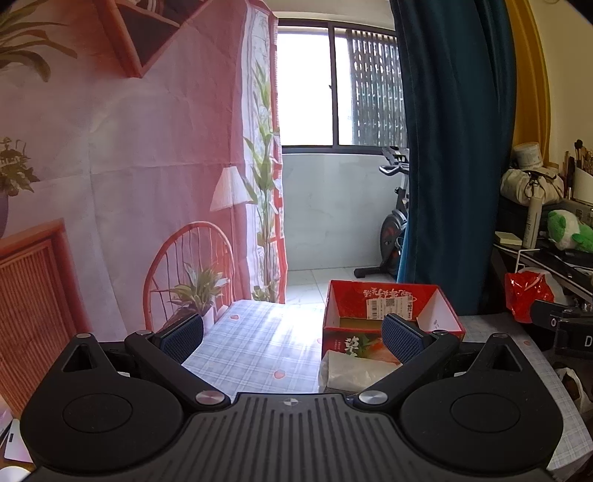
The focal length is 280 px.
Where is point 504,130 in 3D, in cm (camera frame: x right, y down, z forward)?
(72.7, -41.1, 67.2)

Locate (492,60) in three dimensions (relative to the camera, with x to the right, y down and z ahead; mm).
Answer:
(593, -564, 507)

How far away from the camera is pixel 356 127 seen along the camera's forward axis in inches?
86.93

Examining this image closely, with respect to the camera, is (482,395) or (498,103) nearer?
(482,395)

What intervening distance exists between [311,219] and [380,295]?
1.636 m

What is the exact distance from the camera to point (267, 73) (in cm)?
97.6

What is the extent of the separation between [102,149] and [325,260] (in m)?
2.156

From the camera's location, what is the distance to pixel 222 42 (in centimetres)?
62.8

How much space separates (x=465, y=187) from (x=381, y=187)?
1690mm

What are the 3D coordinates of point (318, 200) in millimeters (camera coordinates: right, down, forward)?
(219, -414, 2264)

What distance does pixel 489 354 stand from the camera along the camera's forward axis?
7.0 centimetres

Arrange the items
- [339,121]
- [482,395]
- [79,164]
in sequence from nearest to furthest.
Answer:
[482,395] → [79,164] → [339,121]

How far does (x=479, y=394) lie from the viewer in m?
0.052

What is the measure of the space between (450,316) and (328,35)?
8.022ft

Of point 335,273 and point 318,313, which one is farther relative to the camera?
point 335,273

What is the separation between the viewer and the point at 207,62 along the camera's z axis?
588 millimetres

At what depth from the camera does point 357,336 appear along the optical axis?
51.7 cm

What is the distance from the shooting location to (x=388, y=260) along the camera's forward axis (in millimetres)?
2028

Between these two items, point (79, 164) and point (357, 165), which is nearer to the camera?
point (79, 164)

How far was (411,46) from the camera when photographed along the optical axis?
555 mm

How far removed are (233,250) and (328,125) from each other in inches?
68.76

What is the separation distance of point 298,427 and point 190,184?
64.4cm

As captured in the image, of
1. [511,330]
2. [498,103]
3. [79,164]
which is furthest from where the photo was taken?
[511,330]
